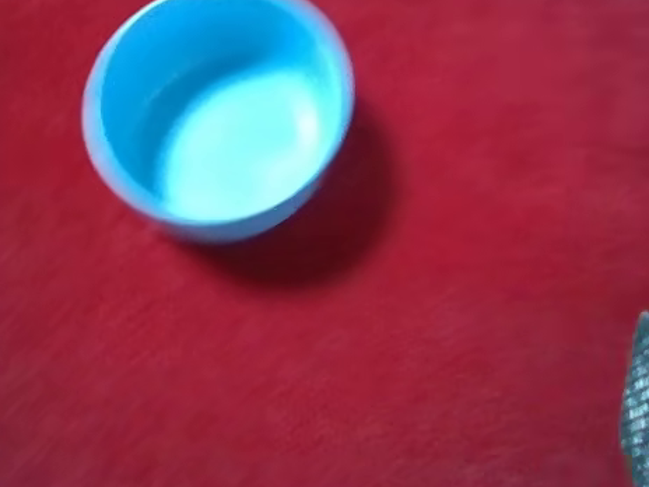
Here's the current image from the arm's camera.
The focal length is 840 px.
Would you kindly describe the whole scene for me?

A round, light blue bowl sits on a plain red surface in the upper left, casting a dark shadow beside it. Part of a grey, textured object shows at the lower right edge, and the image is somewhat blurry.

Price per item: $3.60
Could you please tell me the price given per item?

The price given is $3.60 per item.

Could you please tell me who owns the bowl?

I'm sorry, but I can't tell who owns it from the photo.

How far in front of the end effector tip, along its axis, is the blue bowl at pixel (95,115)? No need to be exact.

0.25 meters

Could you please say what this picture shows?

The picture shows an empty light blue bowl on a red surface, with part of a grey textured object at the right edge.

